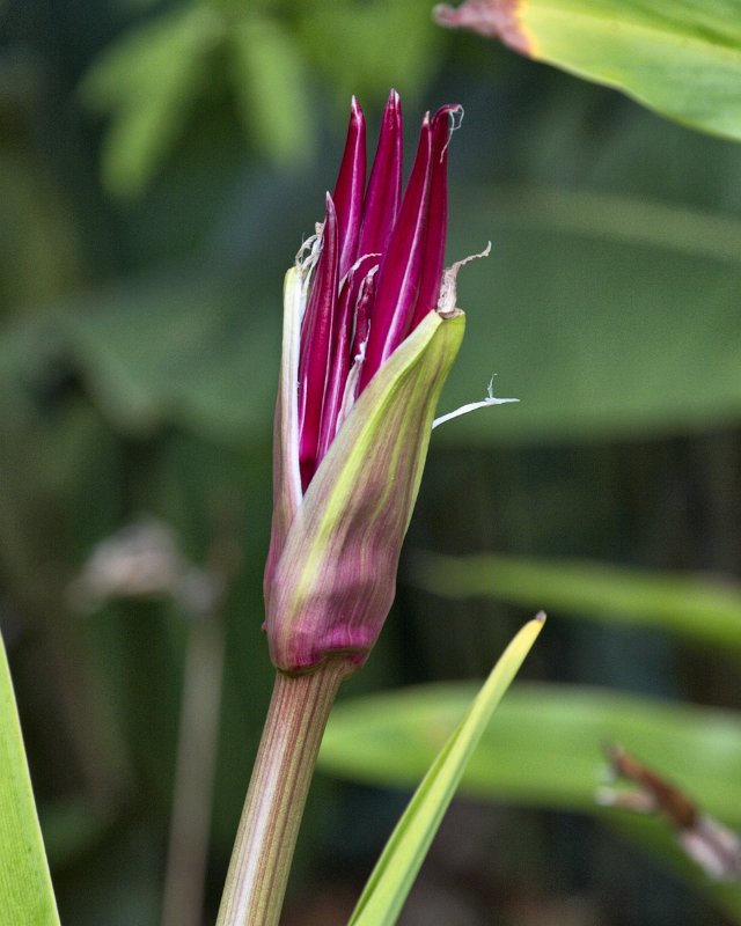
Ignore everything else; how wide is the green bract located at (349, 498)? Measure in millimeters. approximately 47 millimeters
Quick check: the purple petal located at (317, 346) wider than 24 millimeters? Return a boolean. false
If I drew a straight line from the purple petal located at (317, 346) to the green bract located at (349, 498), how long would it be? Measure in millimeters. approximately 60 millimeters
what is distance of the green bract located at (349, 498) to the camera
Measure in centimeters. approximately 56.4 centimeters
